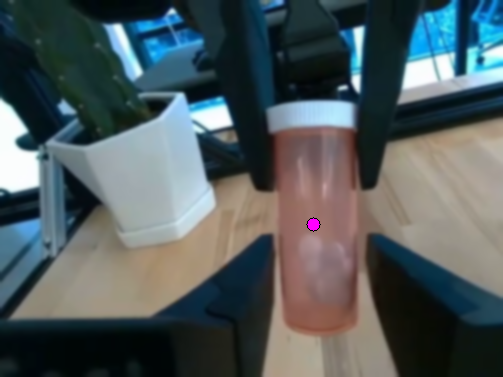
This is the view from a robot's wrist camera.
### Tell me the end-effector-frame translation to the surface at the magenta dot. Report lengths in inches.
left by 0.2, up by 0.5, back by 0.4

